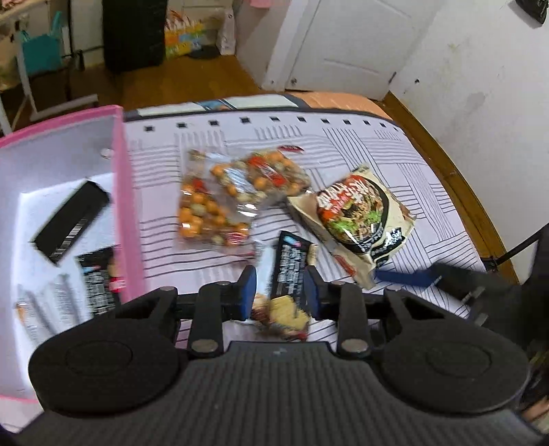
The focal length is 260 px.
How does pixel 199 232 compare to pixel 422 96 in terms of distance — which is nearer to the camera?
pixel 199 232

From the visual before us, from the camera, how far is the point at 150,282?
24.5 cm

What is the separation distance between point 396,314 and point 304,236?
24.8cm

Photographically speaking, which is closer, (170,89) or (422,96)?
(170,89)

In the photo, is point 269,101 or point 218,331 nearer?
point 218,331

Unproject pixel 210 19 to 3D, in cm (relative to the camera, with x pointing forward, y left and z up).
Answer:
(125.9, 42.9, 124.8)

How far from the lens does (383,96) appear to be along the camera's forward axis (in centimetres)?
169.5

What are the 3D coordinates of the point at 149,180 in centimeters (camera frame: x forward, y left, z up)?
(31.1, 17.0, 4.3)

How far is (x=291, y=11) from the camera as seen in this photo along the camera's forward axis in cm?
92.3

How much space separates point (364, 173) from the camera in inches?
14.36

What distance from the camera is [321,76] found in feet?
4.431

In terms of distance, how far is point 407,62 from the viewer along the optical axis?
141.2 centimetres

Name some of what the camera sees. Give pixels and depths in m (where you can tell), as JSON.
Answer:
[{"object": "pink box", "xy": [125, 192]}, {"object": "black cracker pack", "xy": [288, 264], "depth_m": 0.268}, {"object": "striped bed sheet", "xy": [343, 144], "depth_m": 0.455}]

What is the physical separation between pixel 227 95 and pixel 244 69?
0.351 m

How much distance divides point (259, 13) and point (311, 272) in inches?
58.64

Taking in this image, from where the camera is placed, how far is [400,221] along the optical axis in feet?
1.128

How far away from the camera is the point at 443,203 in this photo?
461 mm

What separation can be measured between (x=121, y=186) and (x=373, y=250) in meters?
0.298
